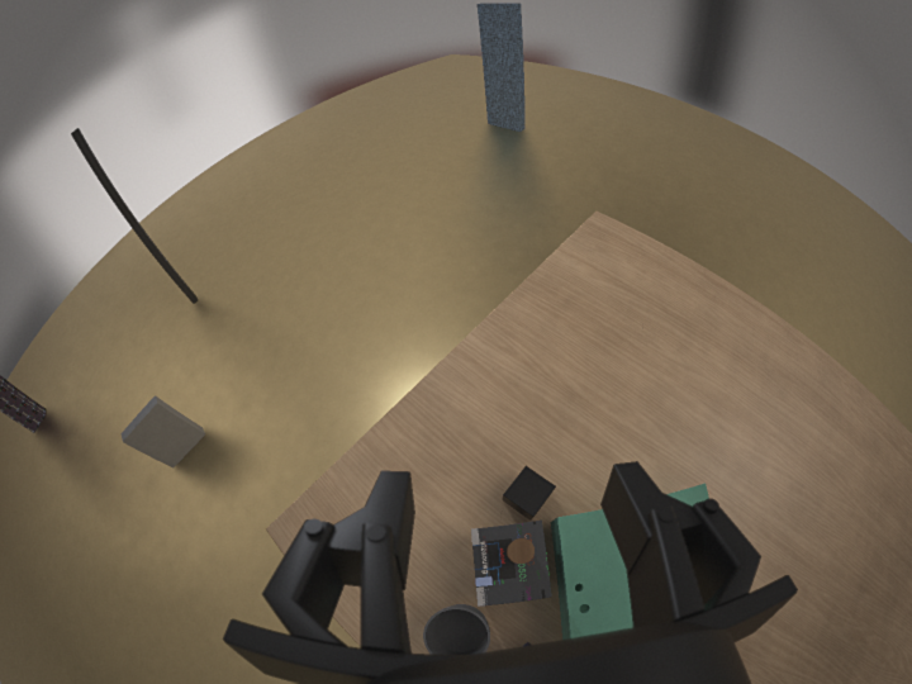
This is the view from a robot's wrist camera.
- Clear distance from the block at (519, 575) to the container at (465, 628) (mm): 7
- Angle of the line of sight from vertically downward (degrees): 35
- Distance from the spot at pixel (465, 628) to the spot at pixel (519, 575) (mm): 85
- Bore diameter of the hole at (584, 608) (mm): 9
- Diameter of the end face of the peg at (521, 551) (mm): 20
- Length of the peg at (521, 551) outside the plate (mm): 34
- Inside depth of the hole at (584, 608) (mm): 5
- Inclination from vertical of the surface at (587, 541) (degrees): 90
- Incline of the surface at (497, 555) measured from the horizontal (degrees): 0
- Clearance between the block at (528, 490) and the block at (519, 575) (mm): 5
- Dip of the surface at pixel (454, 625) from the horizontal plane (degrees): 0
